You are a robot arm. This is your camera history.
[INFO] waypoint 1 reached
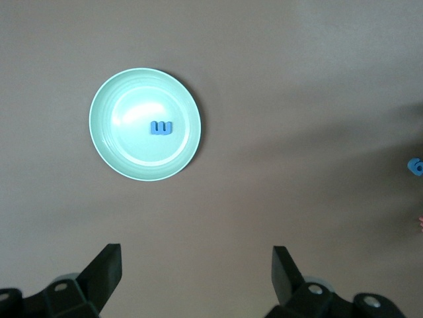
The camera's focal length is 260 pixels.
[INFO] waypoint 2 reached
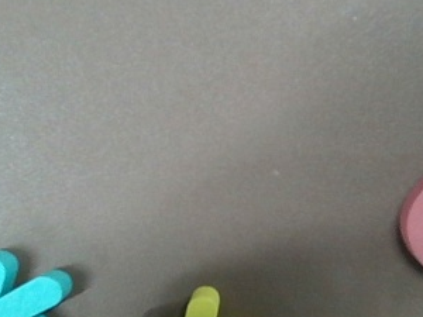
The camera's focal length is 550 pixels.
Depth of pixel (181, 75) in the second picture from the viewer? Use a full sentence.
From the lens, pixel (181, 75) in the second picture is about 15.3 cm away.
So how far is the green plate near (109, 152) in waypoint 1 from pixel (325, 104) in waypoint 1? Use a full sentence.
A straight line from the green plate near (109, 152) in waypoint 1 to pixel (325, 104) in waypoint 1 would be 40.6 cm long.
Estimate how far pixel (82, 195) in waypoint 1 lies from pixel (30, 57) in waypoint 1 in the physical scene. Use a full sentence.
Taking depth into account, pixel (30, 57) in waypoint 1 and pixel (82, 195) in waypoint 1 are 26.9 cm apart.
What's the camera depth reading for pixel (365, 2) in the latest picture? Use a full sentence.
The range from the camera to pixel (365, 2) in the latest picture is 14.5 cm.
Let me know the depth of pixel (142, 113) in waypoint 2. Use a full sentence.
Along the camera's viewing axis, pixel (142, 113) in waypoint 2 is 15.5 cm out.
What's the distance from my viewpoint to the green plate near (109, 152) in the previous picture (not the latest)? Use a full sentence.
The green plate near (109, 152) in the previous picture (not the latest) lies at roughly 47.6 cm from the camera.
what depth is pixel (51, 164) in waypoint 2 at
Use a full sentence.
From the lens, pixel (51, 164) in waypoint 2 is about 15.9 cm away.
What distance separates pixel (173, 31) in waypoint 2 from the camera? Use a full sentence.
Pixel (173, 31) in waypoint 2 lies at roughly 15.2 cm from the camera.
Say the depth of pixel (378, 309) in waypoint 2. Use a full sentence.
Pixel (378, 309) in waypoint 2 sits 15.3 cm from the camera.
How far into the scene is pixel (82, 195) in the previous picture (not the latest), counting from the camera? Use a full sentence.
The depth at pixel (82, 195) in the previous picture (not the latest) is 51.5 cm.
